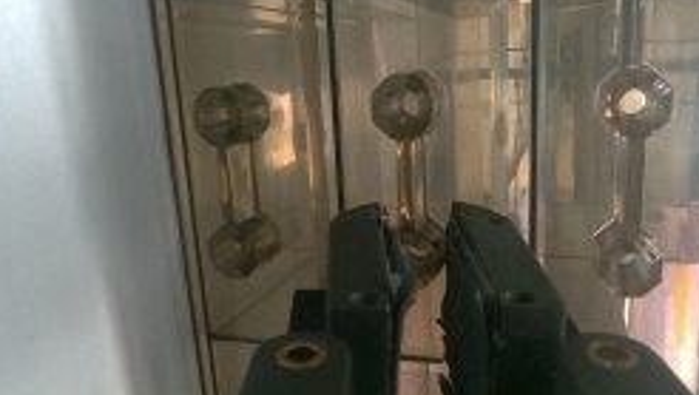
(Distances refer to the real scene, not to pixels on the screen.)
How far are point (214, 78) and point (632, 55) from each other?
7.4 centimetres

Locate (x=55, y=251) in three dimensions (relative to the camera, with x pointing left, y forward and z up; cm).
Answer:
(4.8, 10.1, -0.9)

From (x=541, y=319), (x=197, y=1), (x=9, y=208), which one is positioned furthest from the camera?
(x=197, y=1)

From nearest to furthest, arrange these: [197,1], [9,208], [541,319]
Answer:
[541,319] < [9,208] < [197,1]

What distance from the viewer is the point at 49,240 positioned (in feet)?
0.328

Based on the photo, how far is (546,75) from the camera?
3.43 inches

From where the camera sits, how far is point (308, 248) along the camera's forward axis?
0.348 ft

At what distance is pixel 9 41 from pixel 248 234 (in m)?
0.046

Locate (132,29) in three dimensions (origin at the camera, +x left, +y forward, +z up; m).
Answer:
(0.040, 0.117, 0.031)

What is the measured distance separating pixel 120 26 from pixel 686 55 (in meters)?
0.096

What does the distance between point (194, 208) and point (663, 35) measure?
0.299 ft

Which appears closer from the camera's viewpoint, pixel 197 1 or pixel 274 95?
pixel 274 95

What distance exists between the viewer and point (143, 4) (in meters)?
0.119

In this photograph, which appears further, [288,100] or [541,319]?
[288,100]

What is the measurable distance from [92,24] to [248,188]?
0.040 meters

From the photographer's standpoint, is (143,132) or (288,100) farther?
(143,132)

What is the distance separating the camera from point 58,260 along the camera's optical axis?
0.334 feet

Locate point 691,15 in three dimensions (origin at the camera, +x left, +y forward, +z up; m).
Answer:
(-0.054, 0.097, 0.029)

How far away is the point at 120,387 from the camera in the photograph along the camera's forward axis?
0.377 ft

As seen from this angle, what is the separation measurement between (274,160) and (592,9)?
58mm

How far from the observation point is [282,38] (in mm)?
96

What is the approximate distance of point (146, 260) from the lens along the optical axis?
121mm

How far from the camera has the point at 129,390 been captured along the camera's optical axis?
11.7 centimetres
